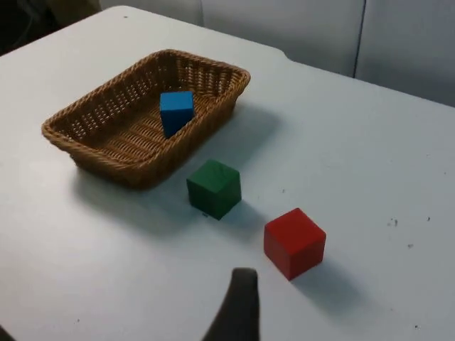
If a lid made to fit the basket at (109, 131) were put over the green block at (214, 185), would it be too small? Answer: No
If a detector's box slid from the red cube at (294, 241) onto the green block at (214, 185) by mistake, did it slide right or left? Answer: Left
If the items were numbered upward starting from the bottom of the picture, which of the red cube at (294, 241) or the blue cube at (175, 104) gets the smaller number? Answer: The red cube
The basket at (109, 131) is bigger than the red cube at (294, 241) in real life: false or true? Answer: True
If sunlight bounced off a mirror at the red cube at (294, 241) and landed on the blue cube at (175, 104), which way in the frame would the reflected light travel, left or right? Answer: Left
